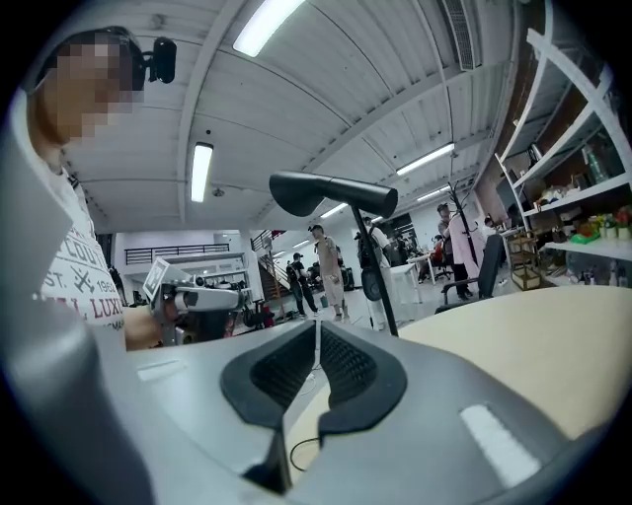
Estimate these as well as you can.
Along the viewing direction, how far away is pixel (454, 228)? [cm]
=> 153.8 centimeters
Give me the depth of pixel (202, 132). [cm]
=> 124.6 centimeters
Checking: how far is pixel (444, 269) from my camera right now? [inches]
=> 131.2 inches
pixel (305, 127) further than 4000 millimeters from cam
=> nope
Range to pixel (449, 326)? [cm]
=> 42.0 centimeters
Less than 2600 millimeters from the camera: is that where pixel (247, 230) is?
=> nope
